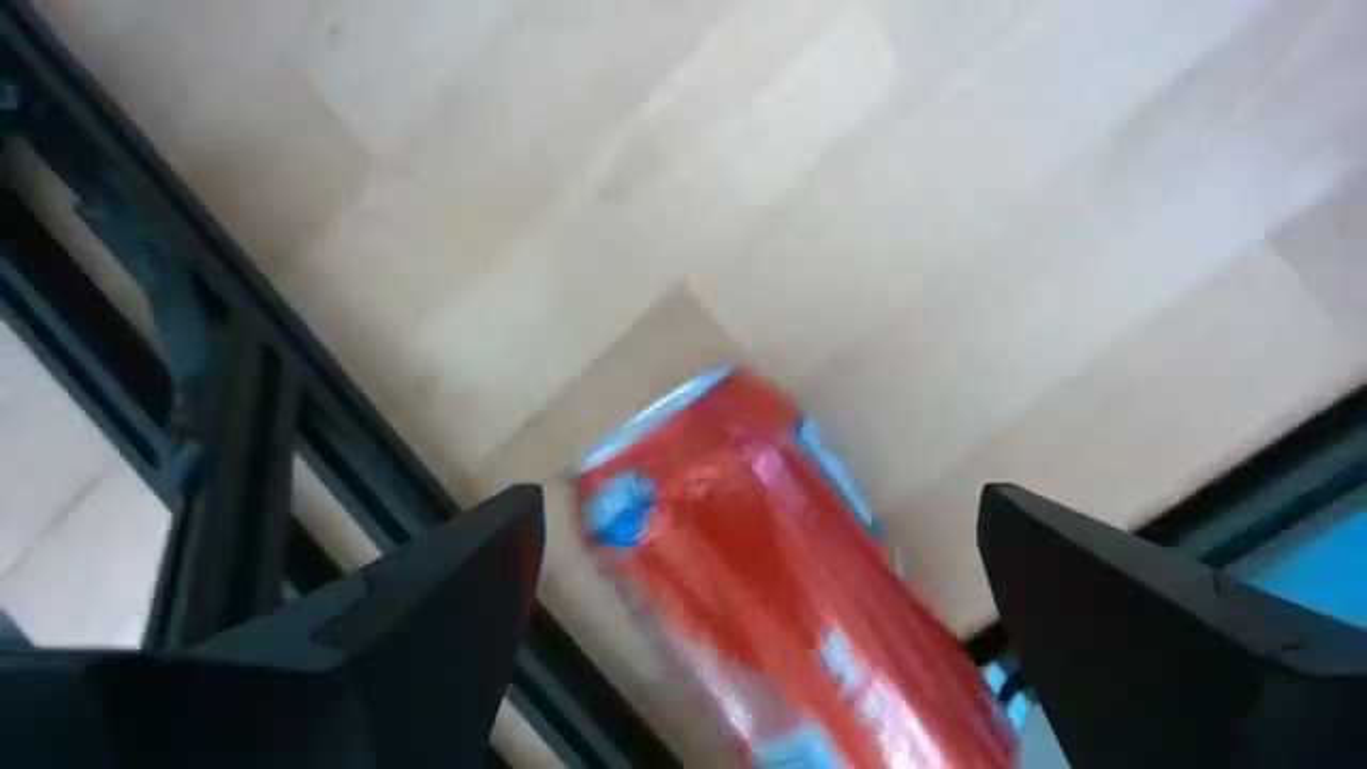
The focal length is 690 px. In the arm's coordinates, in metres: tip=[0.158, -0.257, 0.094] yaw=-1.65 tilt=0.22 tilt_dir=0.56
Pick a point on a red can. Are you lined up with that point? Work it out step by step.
Red can: at (746, 577)
Spot straight below the gripper: (765, 429)
Offset right in the image ≈ -0.003 m
Offset up in the image ≈ -0.033 m
Image right, in the arm's axes = (cos(yaw), sin(yaw)) = (cos(-1.65), sin(-1.65)) = (-0.079, -0.997)
Image up, in the arm's axes = (-sin(yaw), cos(yaw)) = (0.997, -0.079)
Move = offset right * image right + offset up * image up = -0.003 * (-0.079, -0.997) + (-0.033) * (0.997, -0.079) = (-0.033, 0.006) m
New position = tip + move = (0.158, -0.257) + (-0.033, 0.006) = (0.125, -0.251) m
Length of the move = sqrt((-0.033)^2 + 0.006^2) = 0.034 m
Lined up (within 0.02 m)? 0.034 >= 0.02, so no
